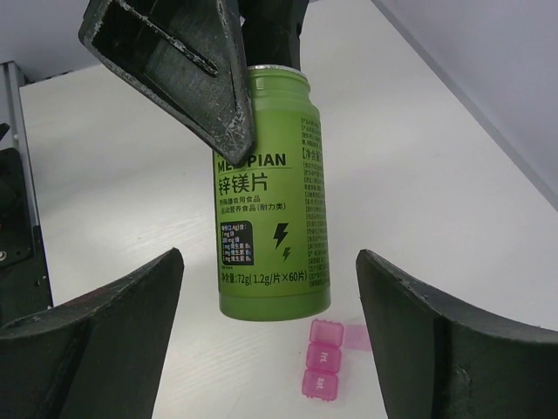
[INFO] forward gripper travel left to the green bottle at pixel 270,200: 0.8cm
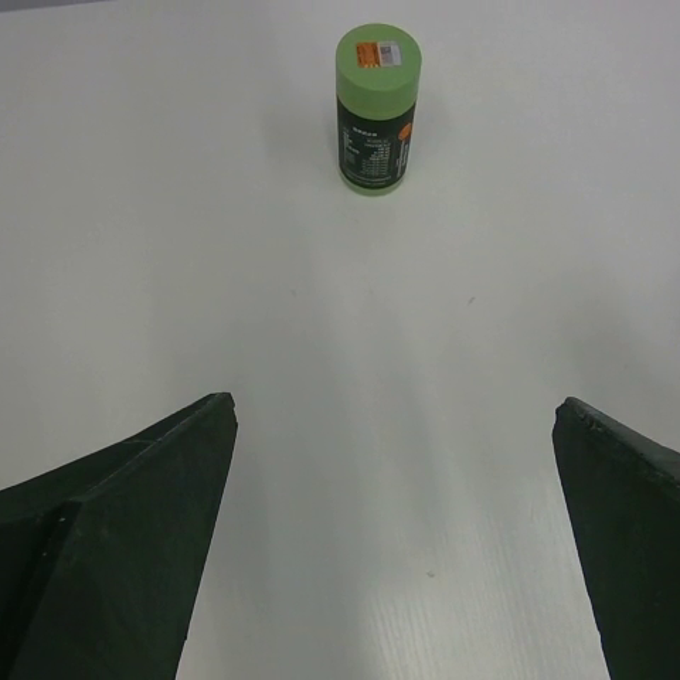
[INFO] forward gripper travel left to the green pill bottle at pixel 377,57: 24.0cm
